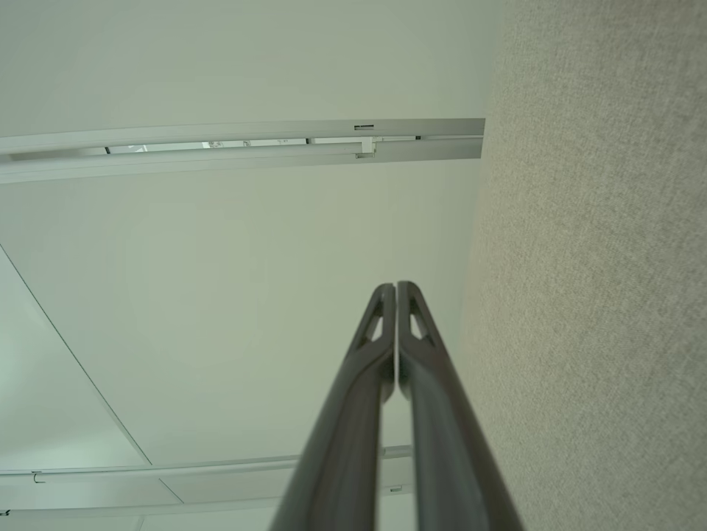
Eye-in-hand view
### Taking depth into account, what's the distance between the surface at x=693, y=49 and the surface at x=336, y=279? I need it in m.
Looks like 0.708 m.

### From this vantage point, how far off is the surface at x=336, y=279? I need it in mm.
Around 800 mm.

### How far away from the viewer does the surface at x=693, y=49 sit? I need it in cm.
The depth is 12.1 cm.

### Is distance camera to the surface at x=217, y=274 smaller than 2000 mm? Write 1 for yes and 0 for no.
1

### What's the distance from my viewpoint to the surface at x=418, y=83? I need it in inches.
I'd estimate 24.3 in.

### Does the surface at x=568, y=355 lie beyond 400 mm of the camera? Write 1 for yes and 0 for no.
0

